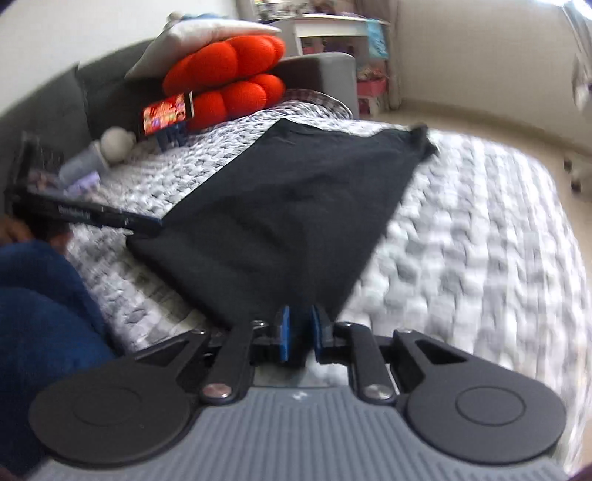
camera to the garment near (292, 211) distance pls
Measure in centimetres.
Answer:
I'd say 24.2 cm.
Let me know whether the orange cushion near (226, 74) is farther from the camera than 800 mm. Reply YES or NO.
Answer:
NO
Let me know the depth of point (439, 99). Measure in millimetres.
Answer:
Around 1706 mm.
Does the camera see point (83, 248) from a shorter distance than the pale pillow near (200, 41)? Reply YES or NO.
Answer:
YES
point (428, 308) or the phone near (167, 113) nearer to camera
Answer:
Point (428, 308), it seems.
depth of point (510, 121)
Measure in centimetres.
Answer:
Depth: 139.6 cm.
